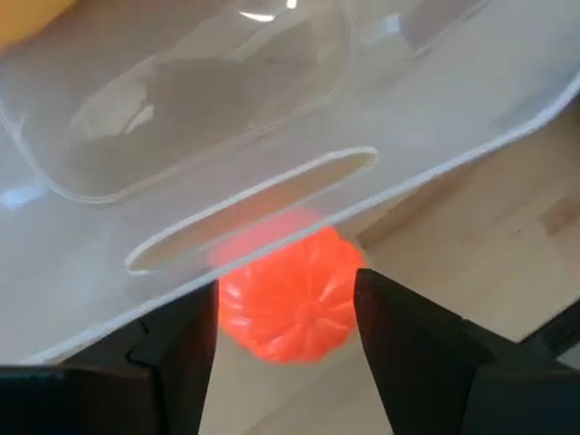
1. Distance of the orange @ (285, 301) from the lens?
120 millimeters
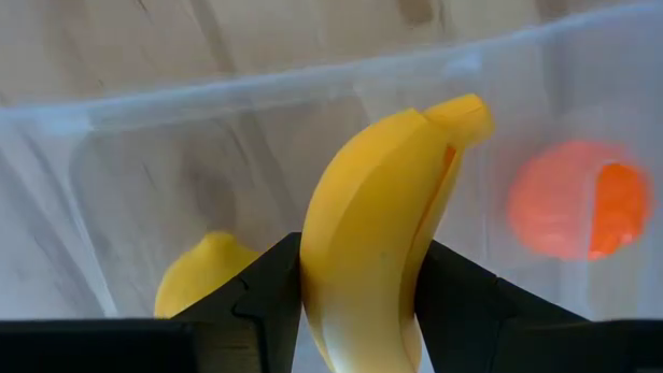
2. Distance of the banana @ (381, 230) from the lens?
79 millimeters
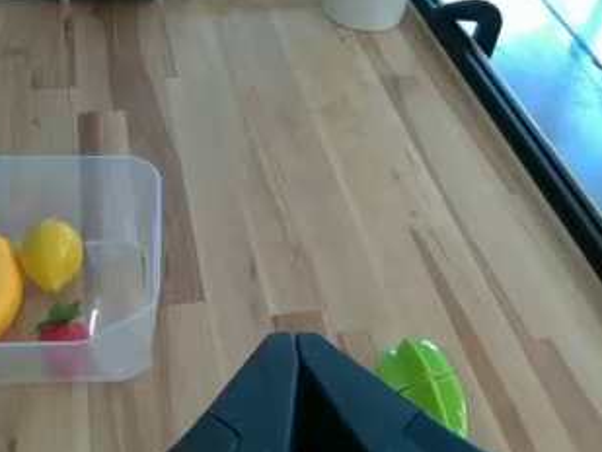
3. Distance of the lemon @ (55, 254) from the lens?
425 millimeters
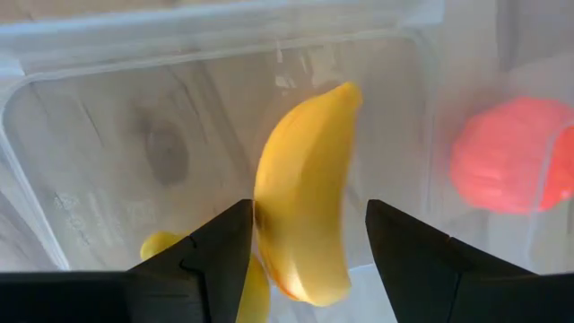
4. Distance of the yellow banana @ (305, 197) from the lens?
102 millimeters
